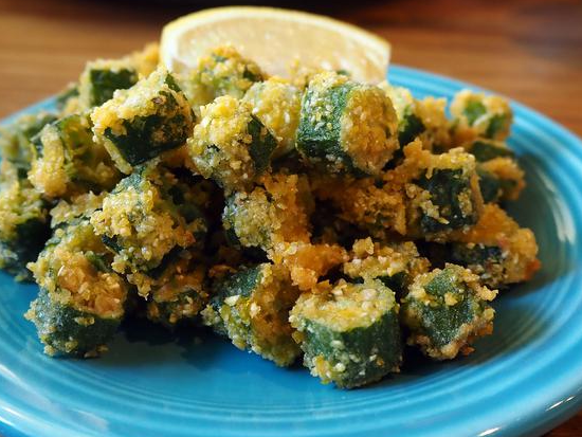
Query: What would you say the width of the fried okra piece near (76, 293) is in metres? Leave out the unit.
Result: 0.021
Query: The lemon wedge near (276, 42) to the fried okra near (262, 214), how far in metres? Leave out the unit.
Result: 0.072
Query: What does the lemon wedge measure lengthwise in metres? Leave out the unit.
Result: 0.060
